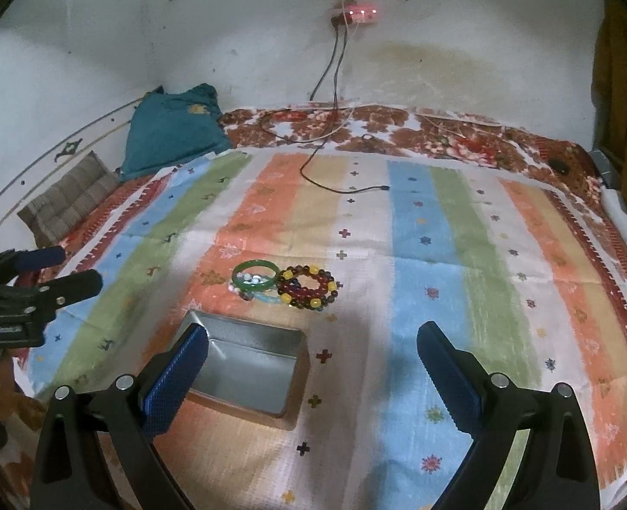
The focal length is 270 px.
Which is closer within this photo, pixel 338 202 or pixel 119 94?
pixel 338 202

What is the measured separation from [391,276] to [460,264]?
0.13 m

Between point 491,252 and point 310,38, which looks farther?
point 310,38

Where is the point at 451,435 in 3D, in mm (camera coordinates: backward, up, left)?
(-202, -191, -146)

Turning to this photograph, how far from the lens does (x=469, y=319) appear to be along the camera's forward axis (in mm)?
310

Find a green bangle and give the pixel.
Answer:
[255, 272]

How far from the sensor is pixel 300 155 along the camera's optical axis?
70.0 cm

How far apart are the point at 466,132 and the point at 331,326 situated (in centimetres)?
83.9

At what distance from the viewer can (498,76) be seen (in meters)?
0.64

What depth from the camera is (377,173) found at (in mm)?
610

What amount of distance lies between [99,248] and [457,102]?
123.8cm

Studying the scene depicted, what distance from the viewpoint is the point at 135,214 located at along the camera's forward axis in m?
0.56

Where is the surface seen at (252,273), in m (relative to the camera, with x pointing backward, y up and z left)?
(-0.398, -0.029, 0.094)

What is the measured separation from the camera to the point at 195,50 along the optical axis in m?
0.83

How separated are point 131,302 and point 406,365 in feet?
1.38

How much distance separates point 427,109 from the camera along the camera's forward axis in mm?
833

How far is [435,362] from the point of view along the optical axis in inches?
3.56

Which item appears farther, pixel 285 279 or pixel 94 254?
pixel 94 254
